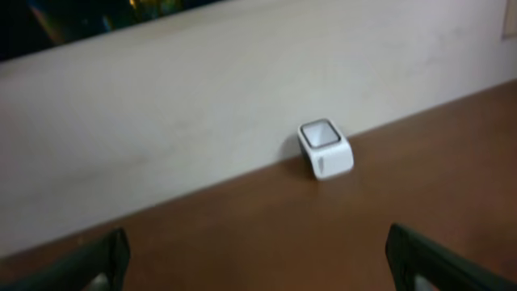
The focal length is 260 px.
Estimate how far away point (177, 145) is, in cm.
61.7
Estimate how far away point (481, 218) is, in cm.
39.2
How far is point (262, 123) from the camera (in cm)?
64.4
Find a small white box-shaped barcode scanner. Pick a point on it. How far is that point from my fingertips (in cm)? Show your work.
Where the fingertips would meet: pixel (255, 239), depth ≈ 9.5 cm
Small white box-shaped barcode scanner: pixel (324, 142), depth ≈ 57.9 cm
Ahead = object depth − fingertip depth = 57.9 − 9.5 = 48.4 cm
Right of the fingertips ≈ 14.6 cm
Down from the fingertips ≈ -4.2 cm
Distance = √(ahead² + right² + down²) = √(48.4² + 14.6² + (-4.2)²) = 50.7 cm
